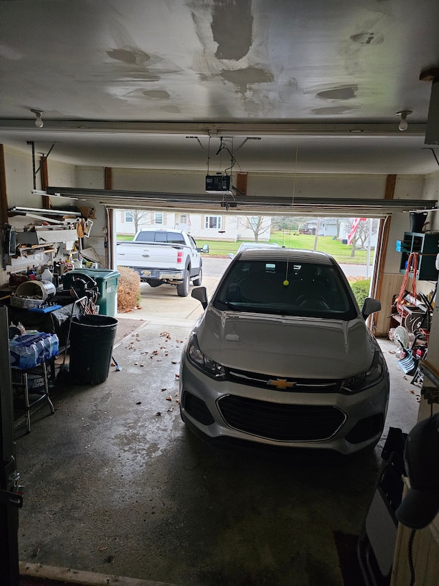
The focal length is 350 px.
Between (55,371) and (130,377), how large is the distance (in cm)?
98

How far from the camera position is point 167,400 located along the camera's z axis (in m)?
4.16

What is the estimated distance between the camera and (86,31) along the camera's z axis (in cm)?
197

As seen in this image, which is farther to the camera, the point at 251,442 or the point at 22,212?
the point at 22,212

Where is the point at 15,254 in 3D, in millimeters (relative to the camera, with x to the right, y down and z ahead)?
(-3368, -634, 5730)

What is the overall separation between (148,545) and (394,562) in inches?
56.5

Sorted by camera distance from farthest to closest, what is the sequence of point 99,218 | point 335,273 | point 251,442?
point 99,218 > point 335,273 > point 251,442

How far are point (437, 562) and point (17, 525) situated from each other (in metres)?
1.78

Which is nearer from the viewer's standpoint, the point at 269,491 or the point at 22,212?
the point at 269,491

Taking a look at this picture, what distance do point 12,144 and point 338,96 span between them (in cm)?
511

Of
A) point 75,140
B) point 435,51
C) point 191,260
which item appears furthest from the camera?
point 191,260

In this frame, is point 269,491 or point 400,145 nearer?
point 269,491

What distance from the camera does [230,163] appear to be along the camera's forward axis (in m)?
6.30

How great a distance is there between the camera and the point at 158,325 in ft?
24.0

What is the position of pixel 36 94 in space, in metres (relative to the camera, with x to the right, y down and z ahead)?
(-1.65, -1.78, 3.12)

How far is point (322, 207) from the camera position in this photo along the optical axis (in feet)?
23.2

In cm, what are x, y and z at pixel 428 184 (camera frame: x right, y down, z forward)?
(408, -212, 678)

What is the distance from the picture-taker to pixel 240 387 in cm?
263

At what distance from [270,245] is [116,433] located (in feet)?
10.7

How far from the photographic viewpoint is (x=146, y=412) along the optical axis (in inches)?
152

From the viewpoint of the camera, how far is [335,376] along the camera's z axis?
2.61 meters

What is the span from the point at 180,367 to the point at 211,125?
8.48 feet

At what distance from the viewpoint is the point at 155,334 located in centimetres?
677
